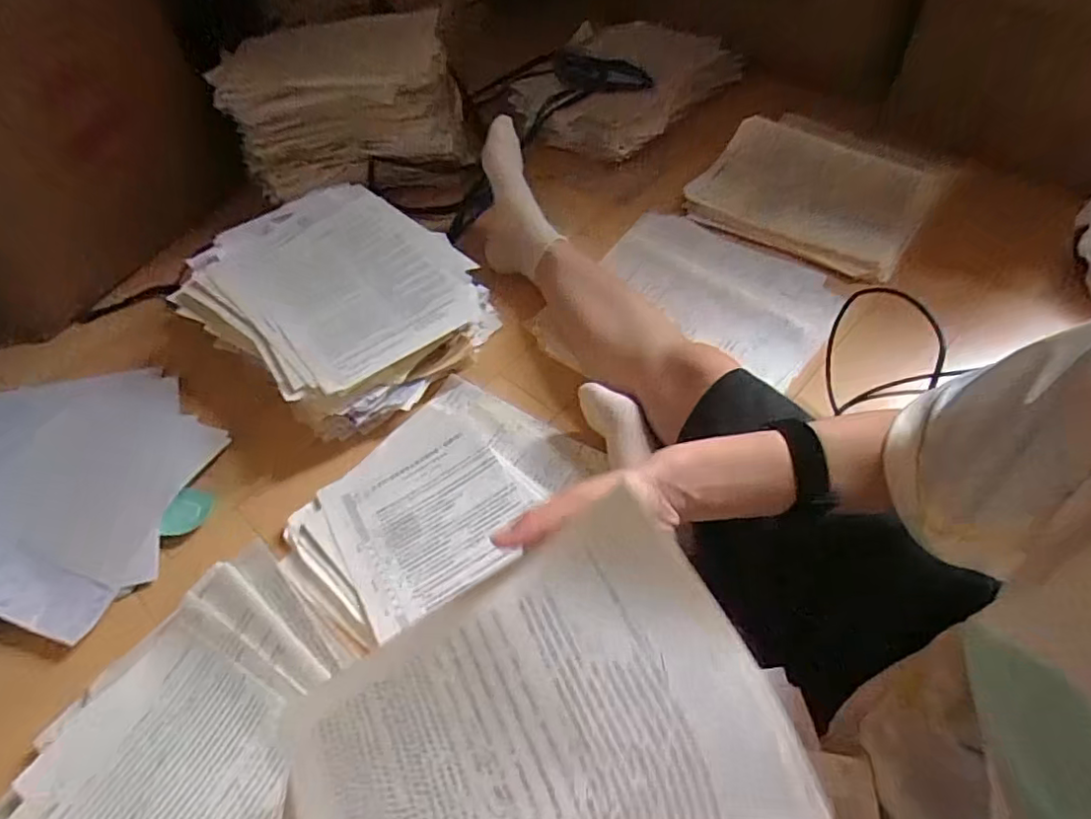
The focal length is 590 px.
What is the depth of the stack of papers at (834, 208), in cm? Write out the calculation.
Edge pixels: (718, 155), (919, 230)
Physical size ~ 31.1 cm
Apparent size = sqrt((919 - 718)**2 + (230 - 155)**2) = 215 px
Distance = focal length * physical size / apparent size = 590 * 31.1 / 215 = 85.3 cm
